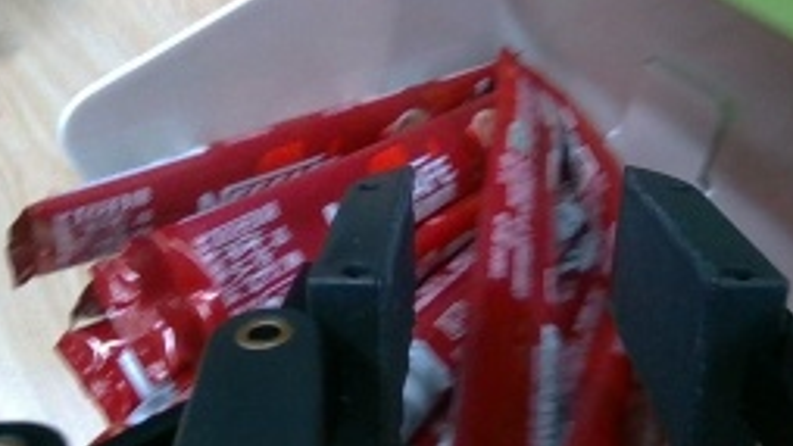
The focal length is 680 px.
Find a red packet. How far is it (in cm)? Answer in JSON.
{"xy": [79, 223], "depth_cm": 13.7}
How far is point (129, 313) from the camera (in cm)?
13.2
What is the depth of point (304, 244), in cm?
13.8
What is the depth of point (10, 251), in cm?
13.1
